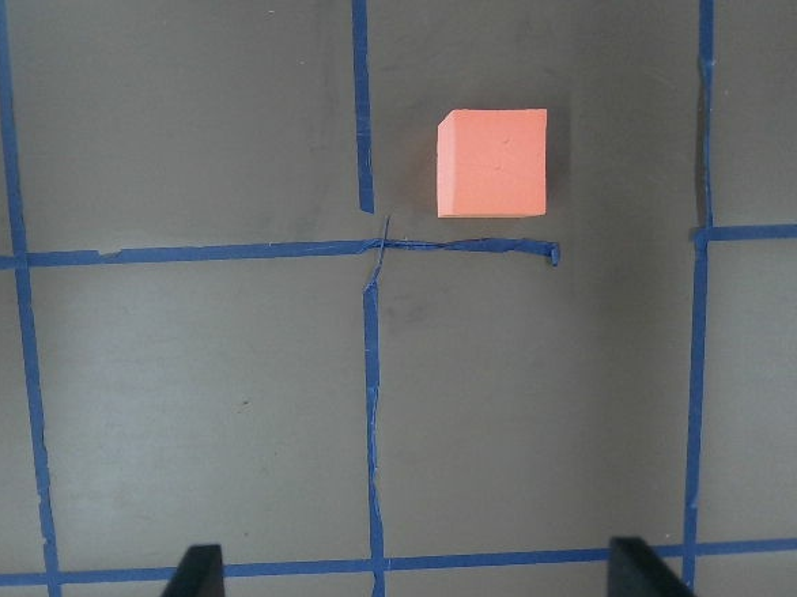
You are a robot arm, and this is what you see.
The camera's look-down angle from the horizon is 83 deg.
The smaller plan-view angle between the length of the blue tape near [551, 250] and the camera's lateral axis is 0 deg.
